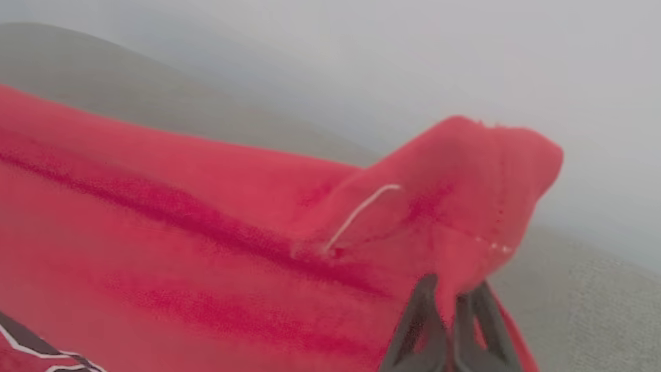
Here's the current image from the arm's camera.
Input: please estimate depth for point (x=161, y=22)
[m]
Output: Around 0.662 m.
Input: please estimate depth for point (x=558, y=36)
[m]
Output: Around 0.400 m.
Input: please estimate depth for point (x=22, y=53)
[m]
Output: Around 0.609 m.
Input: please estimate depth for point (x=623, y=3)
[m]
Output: Around 0.350 m.
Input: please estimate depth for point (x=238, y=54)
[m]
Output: Around 0.636 m.
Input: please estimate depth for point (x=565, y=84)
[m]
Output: Around 0.432 m.
